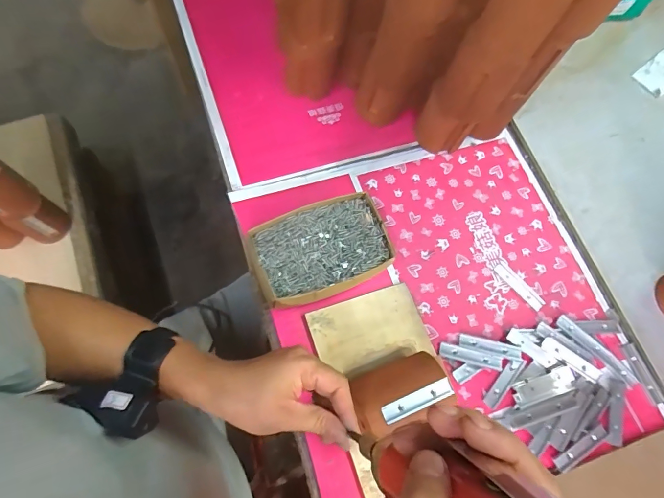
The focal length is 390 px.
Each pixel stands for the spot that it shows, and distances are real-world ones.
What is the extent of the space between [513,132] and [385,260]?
0.338 meters

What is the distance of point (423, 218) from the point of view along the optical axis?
1.899ft

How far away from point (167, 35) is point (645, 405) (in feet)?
5.322

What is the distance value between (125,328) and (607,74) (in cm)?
82.9

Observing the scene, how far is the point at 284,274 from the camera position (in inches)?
18.91

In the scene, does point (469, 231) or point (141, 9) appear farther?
point (141, 9)

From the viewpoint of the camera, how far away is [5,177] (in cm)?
62.4

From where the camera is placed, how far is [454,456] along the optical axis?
210mm

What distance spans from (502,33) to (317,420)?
42.3cm

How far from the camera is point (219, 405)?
0.342 metres

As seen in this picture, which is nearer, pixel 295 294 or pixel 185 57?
pixel 295 294

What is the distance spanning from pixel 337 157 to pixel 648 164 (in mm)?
480

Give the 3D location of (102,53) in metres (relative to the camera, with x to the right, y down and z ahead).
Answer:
(-0.870, -0.743, 1.455)

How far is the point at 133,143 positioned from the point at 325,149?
92.1 cm

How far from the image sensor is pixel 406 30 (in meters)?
0.455

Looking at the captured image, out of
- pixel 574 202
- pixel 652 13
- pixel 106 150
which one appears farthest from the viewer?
pixel 106 150

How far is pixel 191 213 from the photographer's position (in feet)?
4.078

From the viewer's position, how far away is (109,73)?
143.9 centimetres

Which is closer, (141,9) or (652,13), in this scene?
(652,13)

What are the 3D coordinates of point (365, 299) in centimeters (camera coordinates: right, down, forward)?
(4.4, 6.7, 52.2)

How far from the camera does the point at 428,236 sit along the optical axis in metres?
0.569

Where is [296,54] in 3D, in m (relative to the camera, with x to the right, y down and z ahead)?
(-0.051, -0.281, 0.561)

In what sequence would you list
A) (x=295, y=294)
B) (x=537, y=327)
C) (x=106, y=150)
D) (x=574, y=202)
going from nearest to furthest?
(x=295, y=294), (x=537, y=327), (x=574, y=202), (x=106, y=150)
